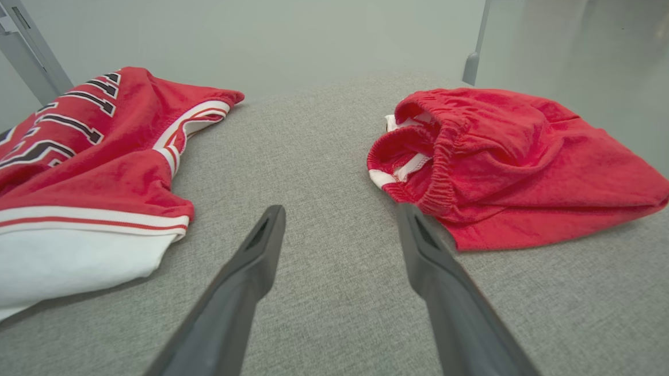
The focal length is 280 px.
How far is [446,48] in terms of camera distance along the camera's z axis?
2.519ft

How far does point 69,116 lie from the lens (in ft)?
0.702

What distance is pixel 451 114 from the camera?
0.160 metres

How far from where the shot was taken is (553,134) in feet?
0.675

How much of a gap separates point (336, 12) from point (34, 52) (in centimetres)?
57.7

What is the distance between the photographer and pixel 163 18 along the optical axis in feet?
1.664

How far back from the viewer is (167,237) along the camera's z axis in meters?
0.173

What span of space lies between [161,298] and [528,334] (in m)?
0.195

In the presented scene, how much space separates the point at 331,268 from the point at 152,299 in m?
0.103

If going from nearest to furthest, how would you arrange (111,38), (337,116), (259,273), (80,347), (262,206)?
(259,273) < (80,347) < (262,206) < (337,116) < (111,38)

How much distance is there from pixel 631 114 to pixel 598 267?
4.572ft

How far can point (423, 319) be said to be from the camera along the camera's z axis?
0.476 feet

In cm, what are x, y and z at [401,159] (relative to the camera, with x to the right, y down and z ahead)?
(5.3, -2.2, 22.5)

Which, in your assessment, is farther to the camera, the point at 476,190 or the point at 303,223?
the point at 303,223

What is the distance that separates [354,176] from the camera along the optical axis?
226mm

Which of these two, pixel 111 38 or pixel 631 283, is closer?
pixel 631 283

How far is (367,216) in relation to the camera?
194 mm

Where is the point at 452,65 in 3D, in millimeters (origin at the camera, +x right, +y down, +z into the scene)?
(337, -352, 811)

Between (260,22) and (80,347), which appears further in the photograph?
(260,22)

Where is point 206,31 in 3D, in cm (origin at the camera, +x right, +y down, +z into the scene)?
(-25.1, -30.7, 54.4)

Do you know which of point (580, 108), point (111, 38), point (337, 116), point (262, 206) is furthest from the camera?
point (580, 108)

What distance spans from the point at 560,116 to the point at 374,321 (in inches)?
8.83

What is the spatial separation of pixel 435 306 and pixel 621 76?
6.363 feet
